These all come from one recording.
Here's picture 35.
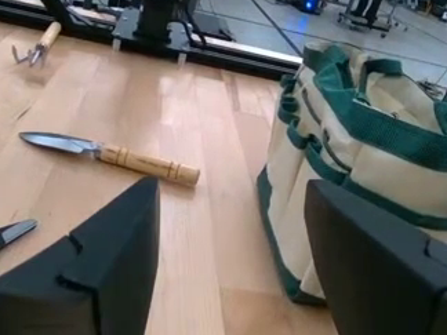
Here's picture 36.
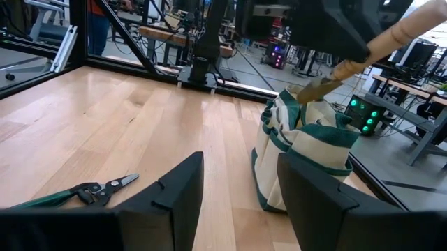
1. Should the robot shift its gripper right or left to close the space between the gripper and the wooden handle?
Right.
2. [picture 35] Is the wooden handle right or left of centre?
Left.
